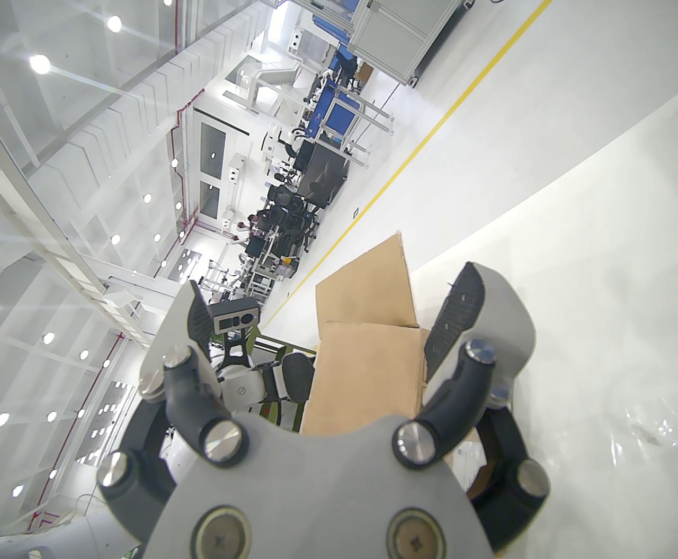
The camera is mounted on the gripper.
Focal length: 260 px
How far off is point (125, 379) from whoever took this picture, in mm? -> 5355 mm
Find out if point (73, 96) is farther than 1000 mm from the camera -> yes
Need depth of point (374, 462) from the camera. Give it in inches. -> 2.1 in
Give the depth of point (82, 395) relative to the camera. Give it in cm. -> 484.1 cm
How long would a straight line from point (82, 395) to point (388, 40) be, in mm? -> 7949 mm
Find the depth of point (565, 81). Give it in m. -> 1.054 m
